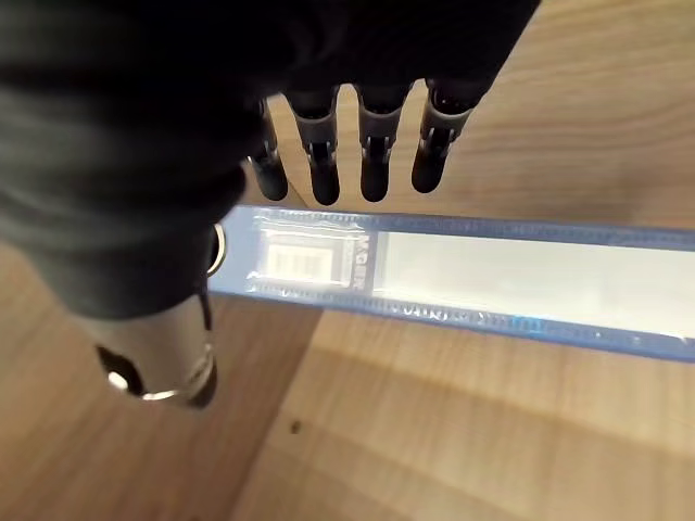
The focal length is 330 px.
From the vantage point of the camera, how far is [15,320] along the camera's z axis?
19.5 cm

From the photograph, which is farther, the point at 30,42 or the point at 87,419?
the point at 87,419

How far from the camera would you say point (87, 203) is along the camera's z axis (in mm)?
51

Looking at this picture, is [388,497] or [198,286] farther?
[388,497]

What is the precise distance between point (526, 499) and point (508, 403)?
78 millimetres

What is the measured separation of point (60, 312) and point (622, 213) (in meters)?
0.363

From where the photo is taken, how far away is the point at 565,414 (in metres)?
0.297

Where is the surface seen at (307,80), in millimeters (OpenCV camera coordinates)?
(-5, -37, 63)

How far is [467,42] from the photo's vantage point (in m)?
0.059

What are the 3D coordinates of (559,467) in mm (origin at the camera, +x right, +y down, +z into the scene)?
(190, 165, 279)

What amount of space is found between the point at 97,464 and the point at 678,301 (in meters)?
0.335

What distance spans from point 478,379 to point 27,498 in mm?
360

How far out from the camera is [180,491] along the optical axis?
284mm

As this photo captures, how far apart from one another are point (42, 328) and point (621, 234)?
309mm

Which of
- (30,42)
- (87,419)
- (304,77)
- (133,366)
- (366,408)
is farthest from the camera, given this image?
(366,408)

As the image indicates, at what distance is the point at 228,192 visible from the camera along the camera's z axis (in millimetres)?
60

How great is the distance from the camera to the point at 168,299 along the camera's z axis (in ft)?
0.242

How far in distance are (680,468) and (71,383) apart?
45.6 cm

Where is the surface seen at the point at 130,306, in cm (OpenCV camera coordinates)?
(-4.5, 0.7, 7.3)

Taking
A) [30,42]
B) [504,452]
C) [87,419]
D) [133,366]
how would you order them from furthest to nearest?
1. [504,452]
2. [87,419]
3. [133,366]
4. [30,42]

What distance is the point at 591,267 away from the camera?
0.429 feet

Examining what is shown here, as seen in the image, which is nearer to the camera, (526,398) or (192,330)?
(192,330)

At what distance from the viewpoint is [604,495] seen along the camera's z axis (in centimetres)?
25.9
